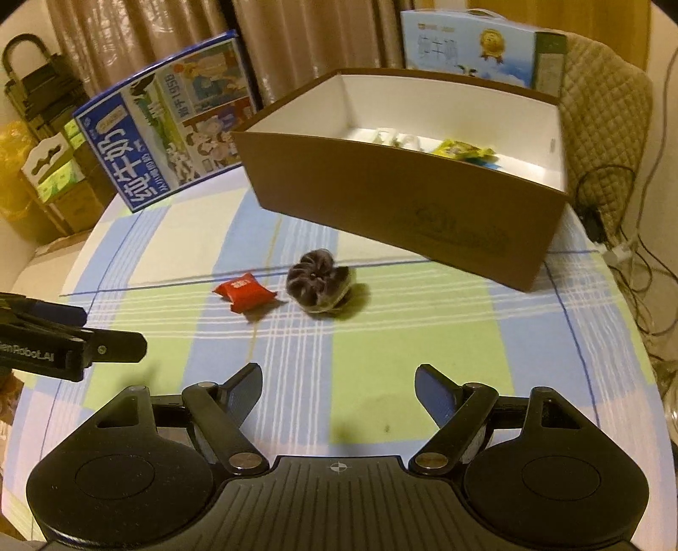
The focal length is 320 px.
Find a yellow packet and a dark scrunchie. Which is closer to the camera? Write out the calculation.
Yellow packet: at (460, 151), depth ≈ 37.0 cm
Dark scrunchie: at (318, 283), depth ≈ 27.0 cm
Compare the depths: 27.0 < 37.0
Answer: dark scrunchie
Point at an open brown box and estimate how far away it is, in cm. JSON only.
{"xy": [382, 191], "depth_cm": 27.0}
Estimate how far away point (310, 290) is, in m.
0.270
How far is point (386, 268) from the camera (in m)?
0.312
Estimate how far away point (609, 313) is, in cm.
23.1
